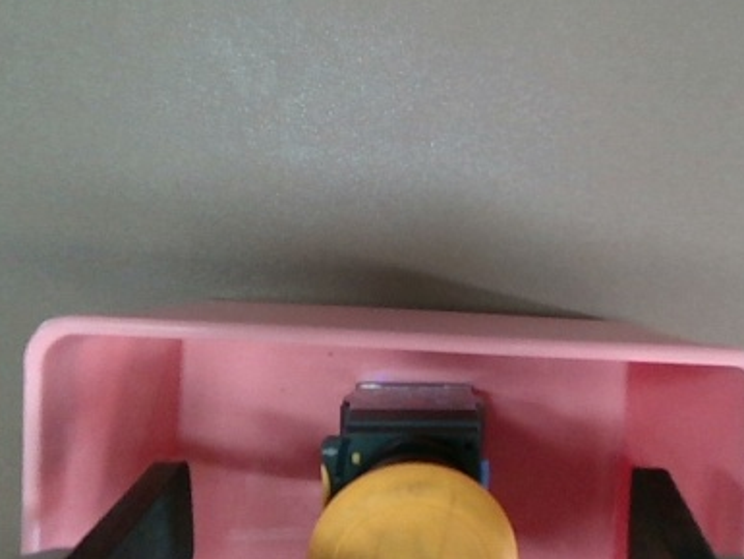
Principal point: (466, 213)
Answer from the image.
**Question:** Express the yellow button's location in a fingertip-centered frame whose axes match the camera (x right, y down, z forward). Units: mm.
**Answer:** (1, 0, -32)

